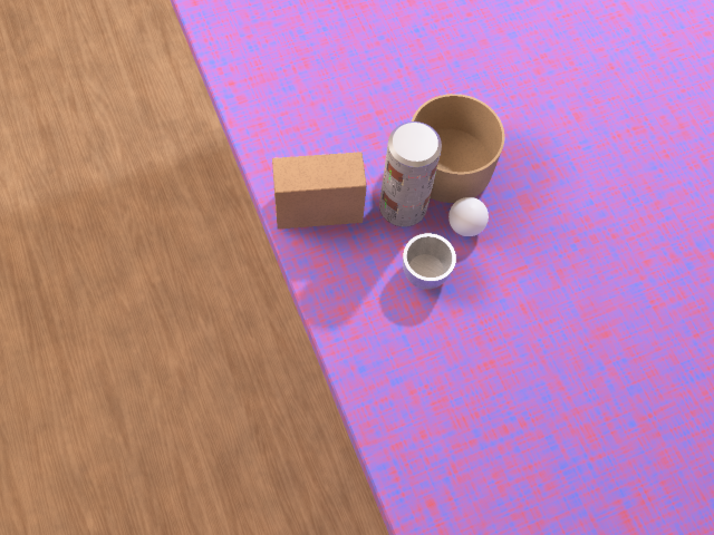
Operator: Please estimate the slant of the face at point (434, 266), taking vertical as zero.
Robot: 89 deg.
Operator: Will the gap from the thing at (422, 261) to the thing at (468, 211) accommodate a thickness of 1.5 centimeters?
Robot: Yep.
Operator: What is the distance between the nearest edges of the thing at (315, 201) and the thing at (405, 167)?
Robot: 2.0 centimeters.
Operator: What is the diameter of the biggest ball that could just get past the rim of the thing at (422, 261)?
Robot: 4.8 centimeters.
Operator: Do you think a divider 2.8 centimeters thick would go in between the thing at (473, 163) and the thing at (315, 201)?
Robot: Yep.
